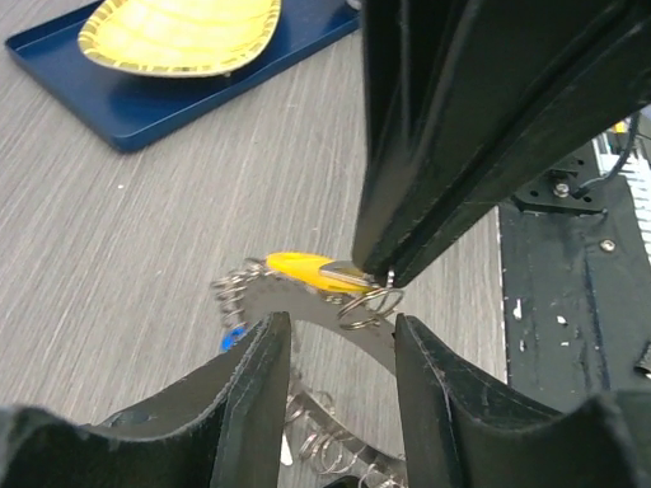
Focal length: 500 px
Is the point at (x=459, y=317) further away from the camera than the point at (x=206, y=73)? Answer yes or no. No.
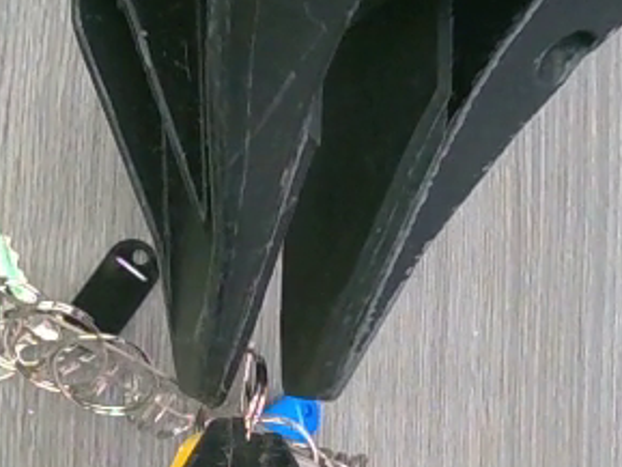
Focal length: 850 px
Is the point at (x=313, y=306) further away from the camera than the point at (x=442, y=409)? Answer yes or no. No.
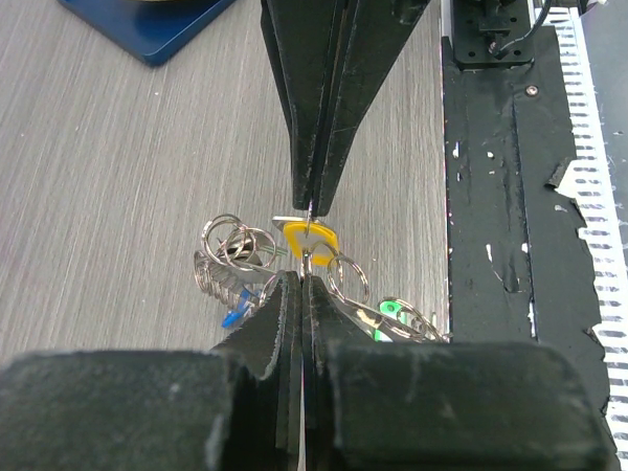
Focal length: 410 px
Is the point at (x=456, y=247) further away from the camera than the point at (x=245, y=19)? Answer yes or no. No.
